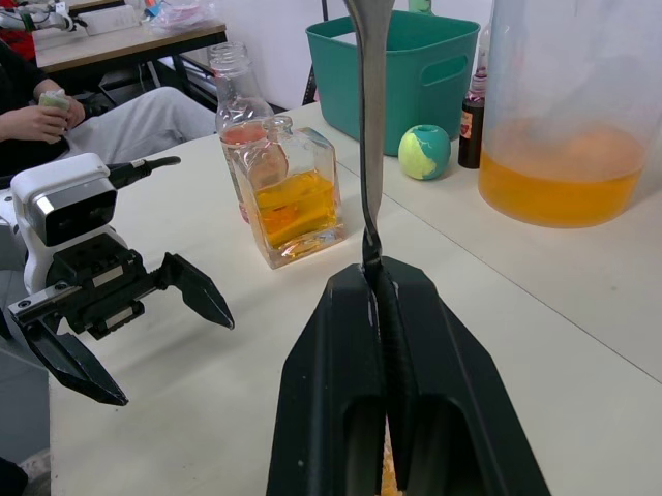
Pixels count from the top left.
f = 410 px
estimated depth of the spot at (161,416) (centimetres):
29.5
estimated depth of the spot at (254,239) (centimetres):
43.2
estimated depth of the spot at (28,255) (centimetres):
26.3
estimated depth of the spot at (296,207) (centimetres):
38.9
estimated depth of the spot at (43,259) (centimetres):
24.3
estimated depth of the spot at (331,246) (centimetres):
43.4
